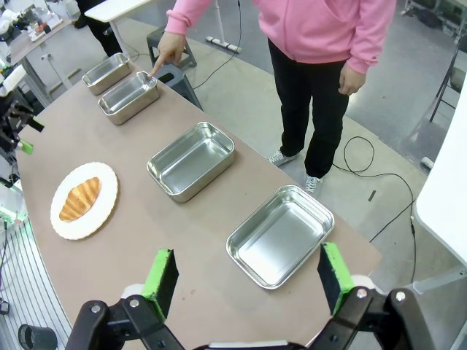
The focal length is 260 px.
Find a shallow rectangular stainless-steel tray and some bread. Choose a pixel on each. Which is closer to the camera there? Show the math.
Shallow rectangular stainless-steel tray: pixel (276, 240), depth ≈ 50.7 cm
Bread: pixel (82, 197), depth ≈ 57.2 cm
Depths: 50.7 < 57.2
Closer: shallow rectangular stainless-steel tray
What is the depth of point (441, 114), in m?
1.655
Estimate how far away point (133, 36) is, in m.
2.904
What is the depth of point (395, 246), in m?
1.263
